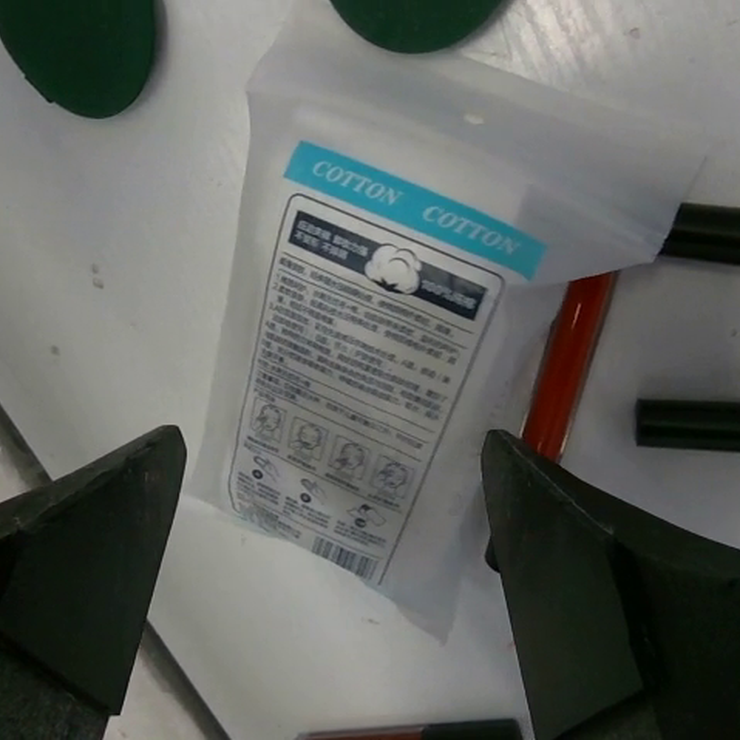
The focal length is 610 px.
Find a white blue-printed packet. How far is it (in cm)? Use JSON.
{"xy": [430, 195], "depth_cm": 13.3}
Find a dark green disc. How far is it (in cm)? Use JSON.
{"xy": [84, 51], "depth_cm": 17.8}
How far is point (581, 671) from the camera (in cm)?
8.6
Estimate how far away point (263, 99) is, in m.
0.170
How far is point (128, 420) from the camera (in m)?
0.234
